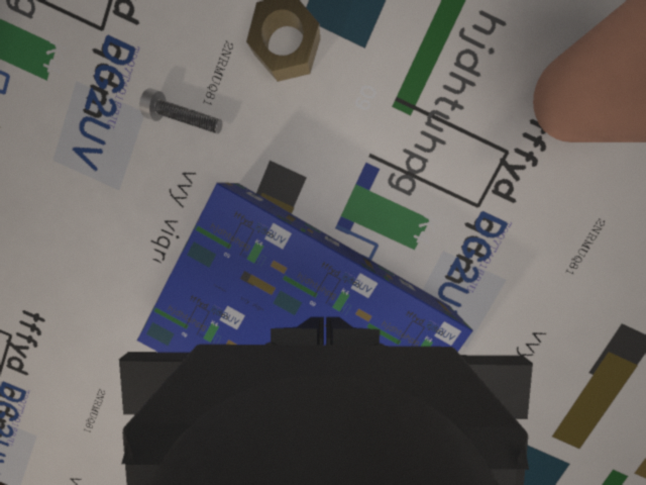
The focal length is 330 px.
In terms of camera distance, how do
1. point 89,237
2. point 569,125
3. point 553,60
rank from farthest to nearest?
point 89,237 > point 553,60 > point 569,125

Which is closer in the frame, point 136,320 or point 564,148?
point 564,148

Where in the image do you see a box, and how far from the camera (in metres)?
(283, 284), 0.195 metres

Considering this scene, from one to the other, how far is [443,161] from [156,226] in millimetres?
207

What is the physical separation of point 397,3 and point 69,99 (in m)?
0.227

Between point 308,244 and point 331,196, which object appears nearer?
point 308,244

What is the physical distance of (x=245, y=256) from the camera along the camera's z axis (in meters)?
0.193

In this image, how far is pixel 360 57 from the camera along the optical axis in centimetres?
21.2

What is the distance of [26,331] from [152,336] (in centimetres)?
13.5

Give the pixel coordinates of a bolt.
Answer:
[159, 107]

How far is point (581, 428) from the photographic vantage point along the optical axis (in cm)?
25.1

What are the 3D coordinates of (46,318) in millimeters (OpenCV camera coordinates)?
(-213, 59, 252)

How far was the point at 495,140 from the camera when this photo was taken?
0.218m

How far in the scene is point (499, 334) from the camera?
0.241m

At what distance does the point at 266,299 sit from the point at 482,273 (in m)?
0.153

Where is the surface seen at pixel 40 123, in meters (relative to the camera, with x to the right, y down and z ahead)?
(-0.196, -0.082, 0.227)

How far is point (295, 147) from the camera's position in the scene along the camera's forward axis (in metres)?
0.223

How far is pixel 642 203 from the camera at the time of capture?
0.221 meters

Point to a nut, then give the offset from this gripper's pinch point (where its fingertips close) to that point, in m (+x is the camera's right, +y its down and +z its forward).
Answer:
(275,20), offset (-0.030, -0.175, 0.042)

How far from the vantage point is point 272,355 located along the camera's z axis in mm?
90
